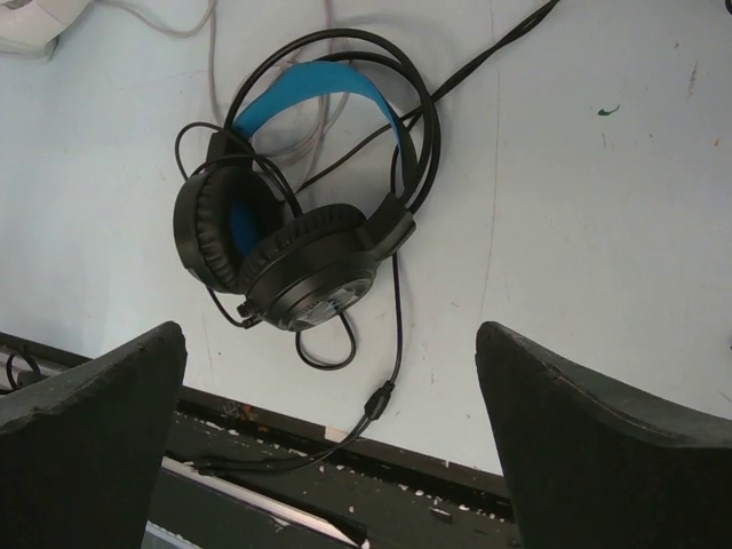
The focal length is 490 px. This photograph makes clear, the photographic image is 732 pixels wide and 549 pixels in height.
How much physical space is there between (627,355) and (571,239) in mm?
81

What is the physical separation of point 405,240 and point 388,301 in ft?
0.188

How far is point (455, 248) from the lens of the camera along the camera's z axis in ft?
1.200

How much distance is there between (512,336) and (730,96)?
27.6 centimetres

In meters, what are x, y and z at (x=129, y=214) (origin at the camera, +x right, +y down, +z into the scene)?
(-0.254, -0.064, 0.510)

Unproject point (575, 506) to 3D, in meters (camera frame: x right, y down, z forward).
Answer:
(0.038, 0.042, 0.091)

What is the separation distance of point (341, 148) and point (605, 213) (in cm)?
20.3

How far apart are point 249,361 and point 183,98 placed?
10.69 inches

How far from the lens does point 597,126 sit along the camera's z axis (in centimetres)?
33.0

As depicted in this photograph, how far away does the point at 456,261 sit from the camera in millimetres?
365

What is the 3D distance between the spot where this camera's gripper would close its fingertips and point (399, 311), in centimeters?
23.0

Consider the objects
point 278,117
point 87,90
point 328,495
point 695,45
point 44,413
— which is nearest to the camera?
point 44,413

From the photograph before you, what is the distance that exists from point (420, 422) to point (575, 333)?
5.04 inches

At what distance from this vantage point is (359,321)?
0.396 metres

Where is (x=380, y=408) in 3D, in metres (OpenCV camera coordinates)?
(0.010, 0.102, 0.377)

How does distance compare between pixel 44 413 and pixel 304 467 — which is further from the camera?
pixel 304 467

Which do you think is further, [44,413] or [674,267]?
[674,267]

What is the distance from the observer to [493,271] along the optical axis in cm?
35.4

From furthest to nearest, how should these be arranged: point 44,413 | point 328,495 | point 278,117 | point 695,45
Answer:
point 278,117, point 328,495, point 695,45, point 44,413

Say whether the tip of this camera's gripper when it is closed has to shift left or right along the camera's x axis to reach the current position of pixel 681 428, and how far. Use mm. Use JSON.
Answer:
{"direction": "right", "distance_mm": 57}

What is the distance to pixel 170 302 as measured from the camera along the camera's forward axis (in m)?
0.481

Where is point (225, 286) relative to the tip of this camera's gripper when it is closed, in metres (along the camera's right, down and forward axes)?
(-0.094, -0.009, 0.215)

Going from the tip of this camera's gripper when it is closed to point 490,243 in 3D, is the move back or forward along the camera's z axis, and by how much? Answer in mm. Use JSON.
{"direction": "forward", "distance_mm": 207}

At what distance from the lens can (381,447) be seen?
1.271 ft

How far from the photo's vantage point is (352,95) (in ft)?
1.326

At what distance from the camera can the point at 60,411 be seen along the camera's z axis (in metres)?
0.080

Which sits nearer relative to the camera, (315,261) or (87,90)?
(315,261)
